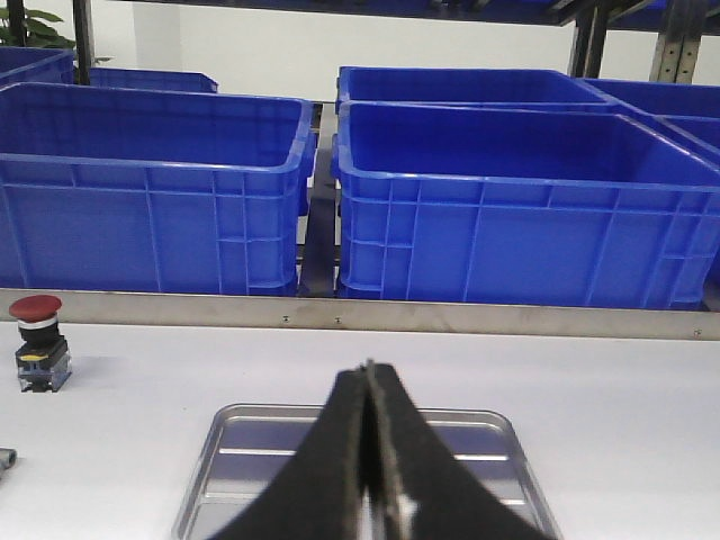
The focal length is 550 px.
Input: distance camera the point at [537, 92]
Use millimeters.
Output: 1121mm.
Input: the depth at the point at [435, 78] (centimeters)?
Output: 110.5cm.
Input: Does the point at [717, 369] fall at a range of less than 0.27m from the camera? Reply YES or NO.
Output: NO.
